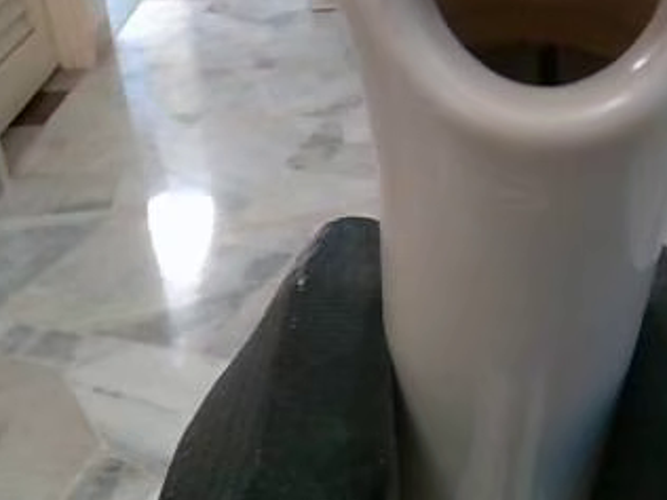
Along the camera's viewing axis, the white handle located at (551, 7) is 62 mm out.
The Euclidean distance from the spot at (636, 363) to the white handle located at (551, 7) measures 32 mm.
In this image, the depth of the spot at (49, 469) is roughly 1158 mm.
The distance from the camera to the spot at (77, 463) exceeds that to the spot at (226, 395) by 1090 mm.
